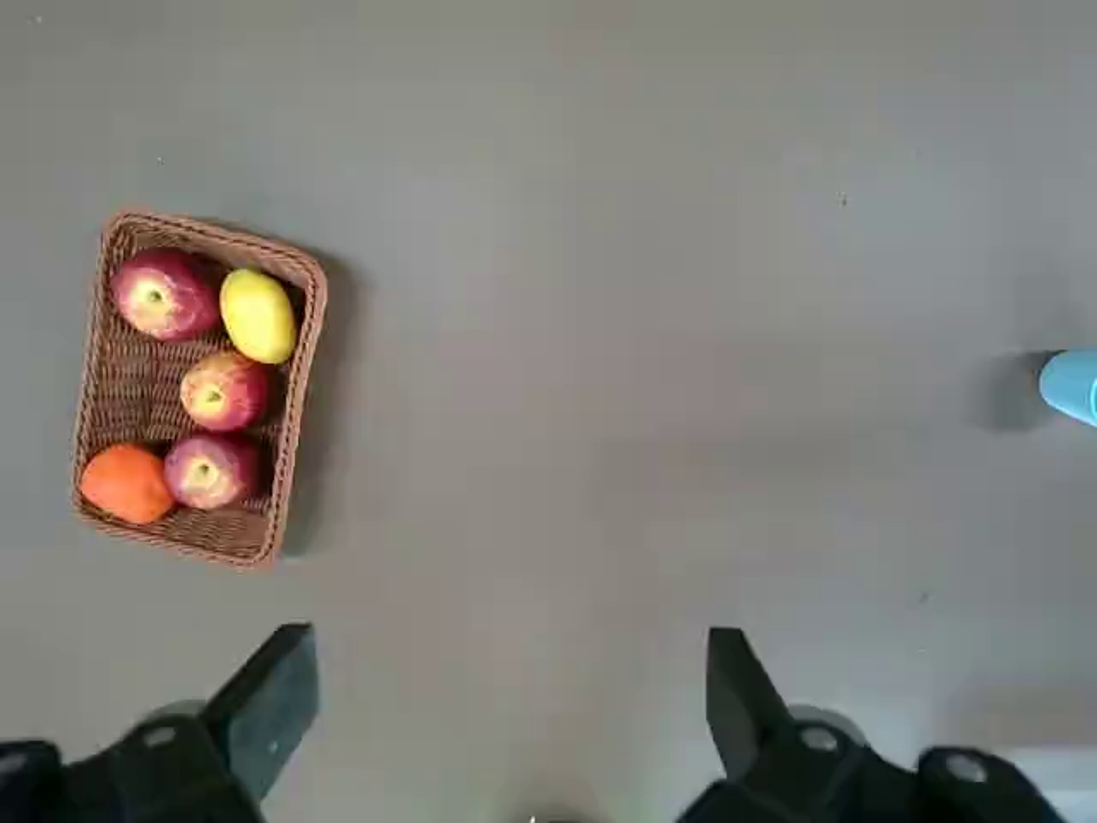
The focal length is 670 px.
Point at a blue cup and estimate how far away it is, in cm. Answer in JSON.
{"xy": [1068, 378], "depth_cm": 57.5}
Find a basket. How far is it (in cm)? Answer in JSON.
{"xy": [134, 372], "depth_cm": 62.6}
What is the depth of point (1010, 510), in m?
0.65
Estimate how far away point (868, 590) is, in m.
0.67
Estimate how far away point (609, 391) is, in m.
0.64
